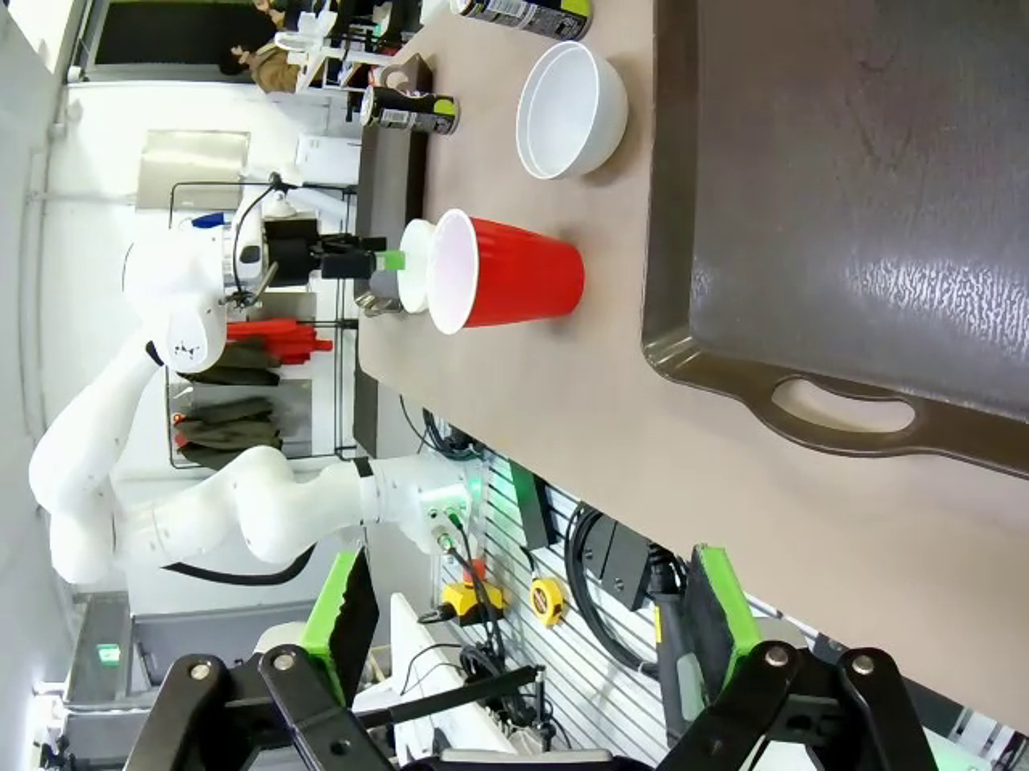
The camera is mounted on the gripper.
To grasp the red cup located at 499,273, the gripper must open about 7.6 cm.
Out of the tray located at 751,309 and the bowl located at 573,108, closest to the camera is the tray.
